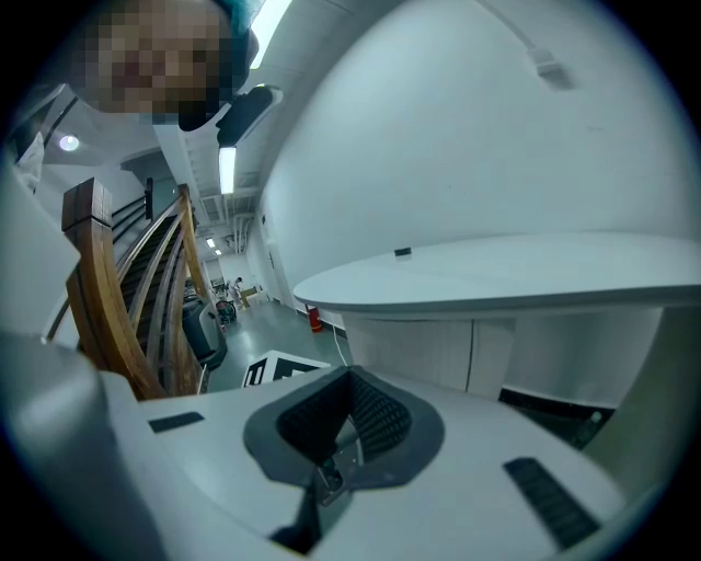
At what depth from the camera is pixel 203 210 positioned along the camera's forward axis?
2.47 meters

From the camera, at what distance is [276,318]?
2.64m

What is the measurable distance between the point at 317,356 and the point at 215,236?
4555 millimetres

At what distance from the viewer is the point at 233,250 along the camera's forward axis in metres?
4.19

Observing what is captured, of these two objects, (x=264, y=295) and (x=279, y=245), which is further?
(x=264, y=295)

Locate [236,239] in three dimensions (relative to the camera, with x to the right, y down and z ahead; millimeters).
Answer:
(-3168, -1161, 3924)

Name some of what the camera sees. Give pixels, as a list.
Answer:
- wooden stair rail [110,295]

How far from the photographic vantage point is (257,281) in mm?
4593

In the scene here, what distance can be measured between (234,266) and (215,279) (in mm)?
718

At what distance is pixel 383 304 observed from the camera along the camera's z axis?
0.449 feet

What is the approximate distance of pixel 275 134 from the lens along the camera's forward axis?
1570mm

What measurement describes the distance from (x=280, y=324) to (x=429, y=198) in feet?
7.87

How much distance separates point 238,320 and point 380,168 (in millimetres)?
3578

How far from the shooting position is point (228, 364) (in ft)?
4.69

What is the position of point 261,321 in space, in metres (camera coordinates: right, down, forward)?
(-1.579, 0.692, 2.637)

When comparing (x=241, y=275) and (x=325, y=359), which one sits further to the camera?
(x=241, y=275)

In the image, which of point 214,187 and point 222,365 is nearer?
point 222,365

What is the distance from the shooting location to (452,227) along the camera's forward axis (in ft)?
1.97
